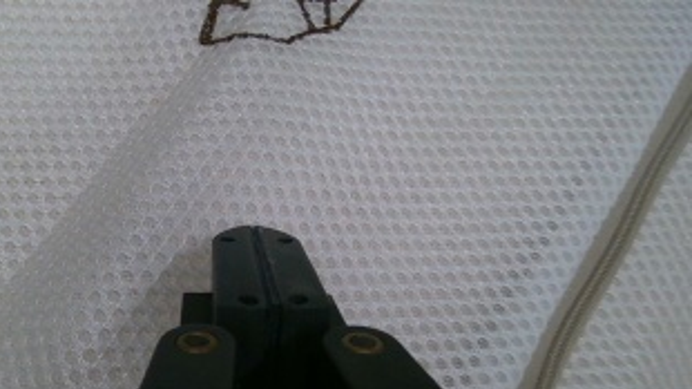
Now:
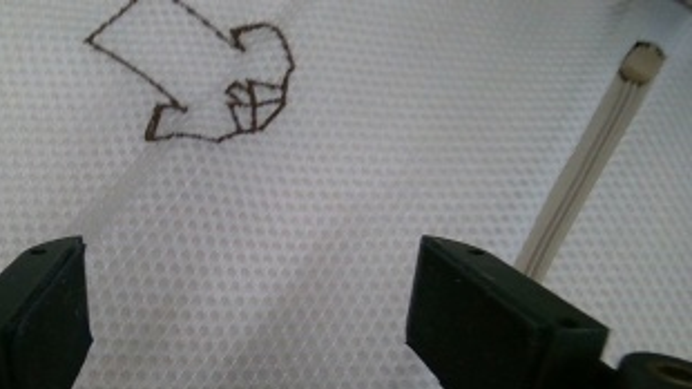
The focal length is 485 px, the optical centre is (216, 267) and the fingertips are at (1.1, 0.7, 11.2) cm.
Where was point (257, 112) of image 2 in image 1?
[331, 8]
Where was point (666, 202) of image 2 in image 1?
out of view
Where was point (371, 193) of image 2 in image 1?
[464, 105]
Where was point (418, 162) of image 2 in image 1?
[517, 69]
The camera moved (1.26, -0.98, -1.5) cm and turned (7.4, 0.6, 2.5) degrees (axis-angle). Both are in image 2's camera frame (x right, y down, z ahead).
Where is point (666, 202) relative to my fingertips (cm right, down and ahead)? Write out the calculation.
In image 1: out of view, so can't triangulate
Depth ≈ 16.7 cm
Right of the camera ≈ 15.7 cm
Down from the camera ≈ -2.3 cm
Offset = (right, down, depth) − fingertips = (15.7, -2.3, 16.7) − (1.1, 0.7, 11.2) = (14.6, -3.0, 5.5) cm
Is that point where the fingertips would close? no
